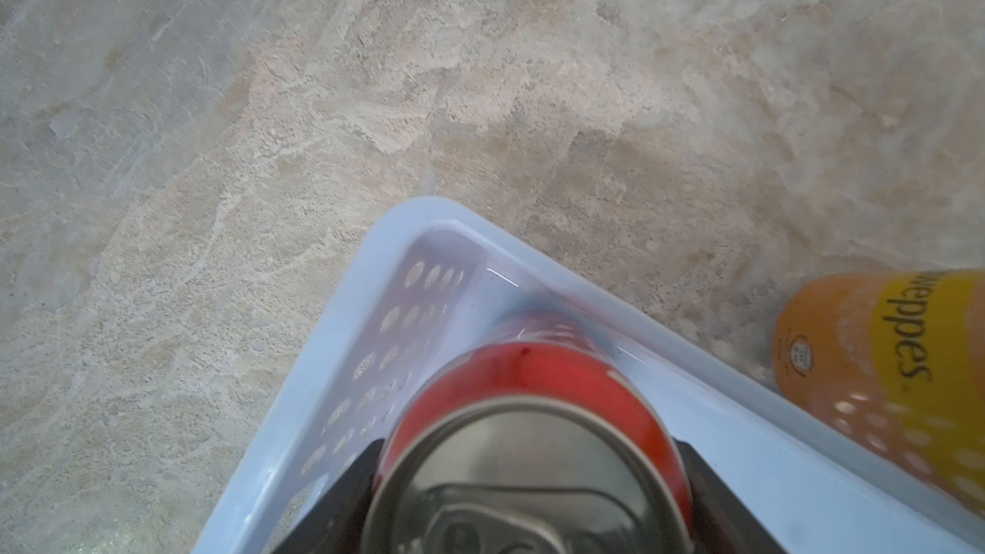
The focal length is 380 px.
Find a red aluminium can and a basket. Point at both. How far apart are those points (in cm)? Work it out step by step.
Red aluminium can: pixel (529, 463), depth: about 6.5 cm
Basket: pixel (363, 376), depth: about 11.9 cm
Gap in the image plane: about 5.1 cm
Depth gap = 11.9 - 6.5 = 5.4 cm
Straight-line distance = sqrt(gap in the image plane^2 + depth gap^2) = sqrt(5.1^2 + 5.4^2) = 7.4 cm
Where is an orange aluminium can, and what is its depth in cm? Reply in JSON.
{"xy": [936, 362], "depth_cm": 9.6}
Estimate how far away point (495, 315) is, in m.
0.182
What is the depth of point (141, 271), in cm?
19.9
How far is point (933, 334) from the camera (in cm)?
9.9
